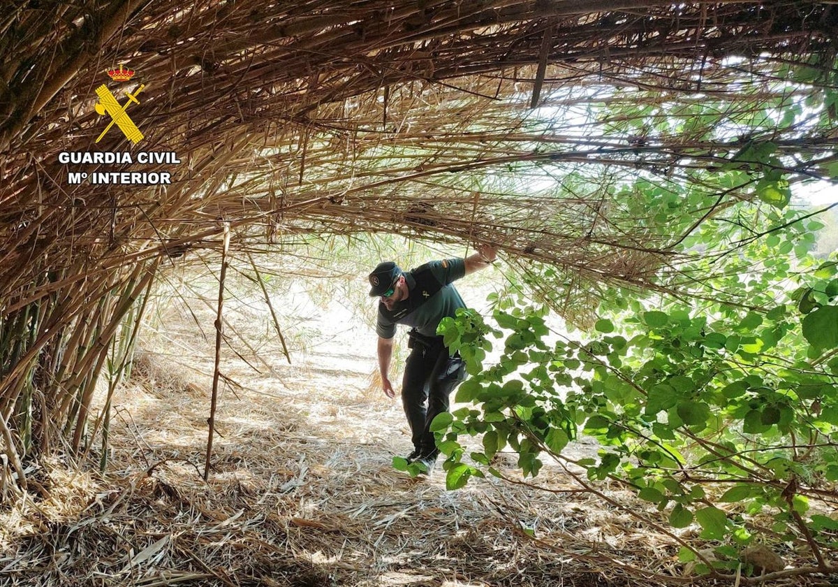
the man seen at (423, 342) distance from lens (centimeters): 438
farther one between the dark trousers and the spot at pixel (160, 117): dark trousers
depth at the green uniform shirt seen at (423, 299) (centimeters): 429
the spot at pixel (120, 170) observed depth (centimeters): 249
the spot at pixel (253, 32) observed depth (centimeters): 214
